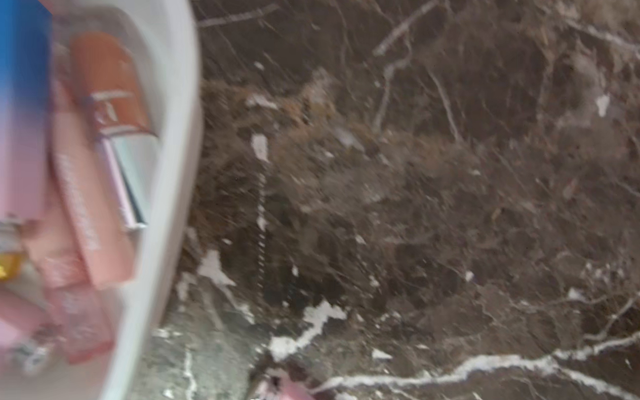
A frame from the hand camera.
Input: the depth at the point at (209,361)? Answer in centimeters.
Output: About 15.5 centimeters.
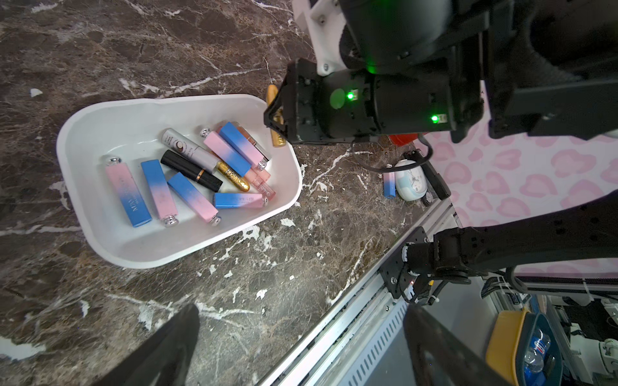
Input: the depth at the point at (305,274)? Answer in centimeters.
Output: About 36.5 centimeters.
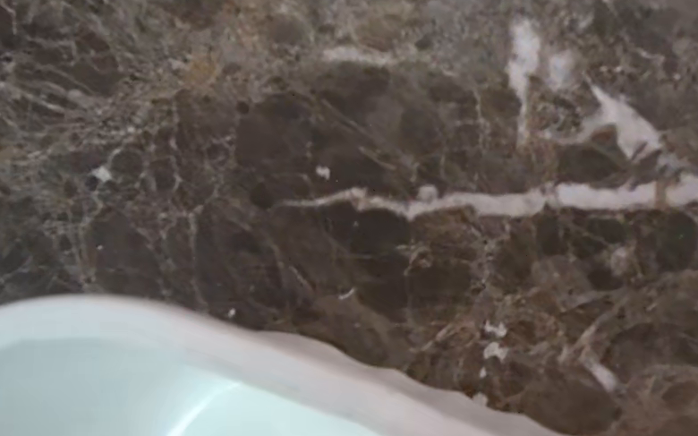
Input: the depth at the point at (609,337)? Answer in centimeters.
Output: About 13.1 centimeters.
